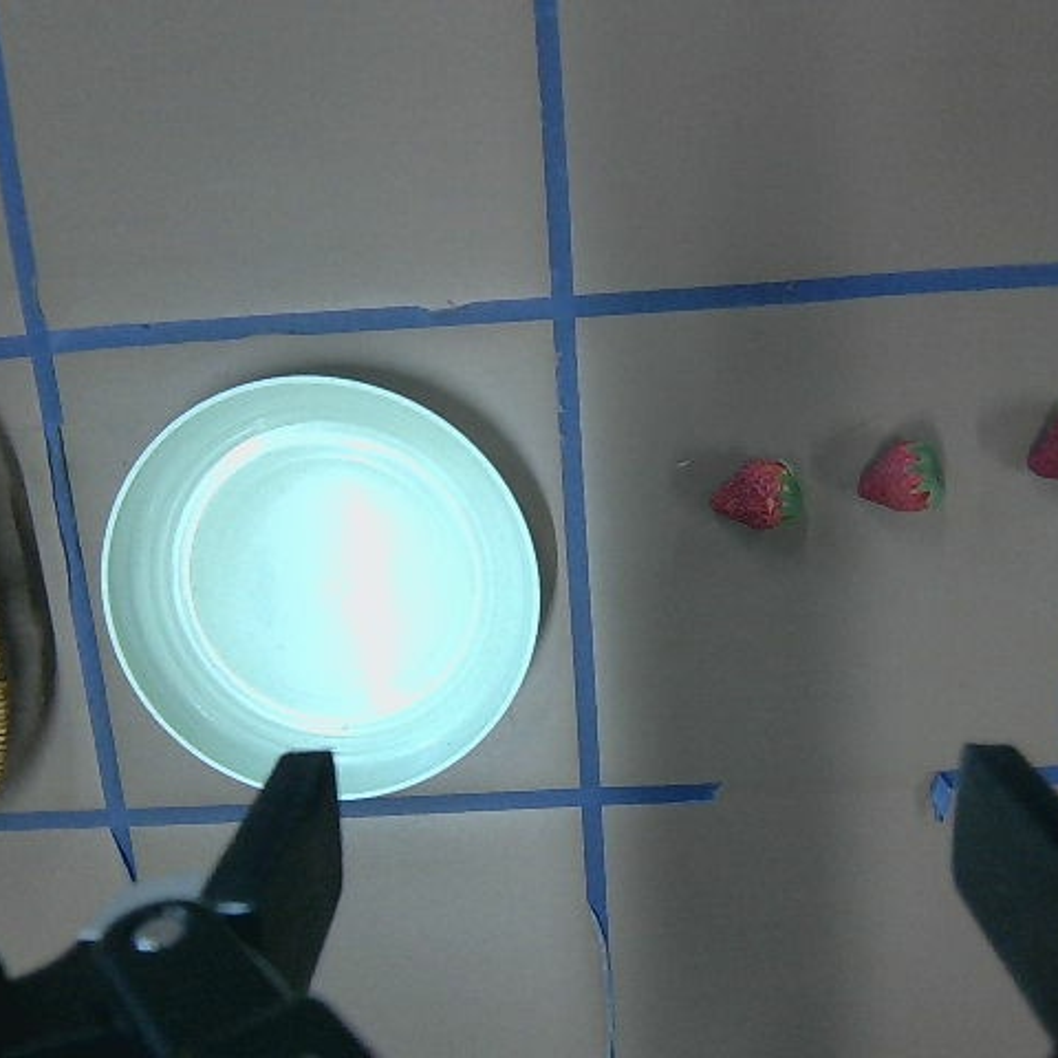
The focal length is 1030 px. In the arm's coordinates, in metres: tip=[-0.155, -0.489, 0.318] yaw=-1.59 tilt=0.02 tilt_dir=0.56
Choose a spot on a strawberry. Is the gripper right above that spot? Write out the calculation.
Strawberry: at (761, 497)
Where the gripper would land: (618, 478)
Gap right in the image: about 0.060 m
Gap up in the image: about -0.005 m
Image right, in the arm's axes = (cos(yaw), sin(yaw)) = (cos(-1.59), sin(-1.59)) = (-0.019, -1.000)
Image up, in the arm's axes = (-sin(yaw), cos(yaw)) = (1.000, -0.019)
Move = gap right * image right + gap up * image up = 0.060 * (-0.019, -1.000) + (-0.005) * (1.000, -0.019) = (-0.006, -0.060) m
Target = tip + move = (-0.155, -0.489) + (-0.006, -0.060) = (-0.161, -0.549) m
Length of the move = sqrt((-0.006)^2 + (-0.060)^2) = 0.060 m
Lined up (within 0.02 m)? 0.060 >= 0.02, so no
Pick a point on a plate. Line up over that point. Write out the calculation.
Plate: at (320, 571)
Where the gripper would land: (618, 478)
Gap right in the image: about -0.138 m
Gap up in the image: about -0.041 m
Image right, in the arm's axes = (cos(yaw), sin(yaw)) = (cos(-1.59), sin(-1.59)) = (-0.019, -1.000)
Image up, in the arm's axes = (-sin(yaw), cos(yaw)) = (1.000, -0.019)
Move = gap right * image right + gap up * image up = -0.138 * (-0.019, -1.000) + (-0.041) * (1.000, -0.019) = (-0.038, 0.139) m
Target = tip + move = (-0.155, -0.489) + (-0.038, 0.139) = (-0.193, -0.350) m
Length of the move = sqrt((-0.038)^2 + 0.139^2) = 0.144 m
Lined up already (within 0.02 m)? 0.144 >= 0.02, so no
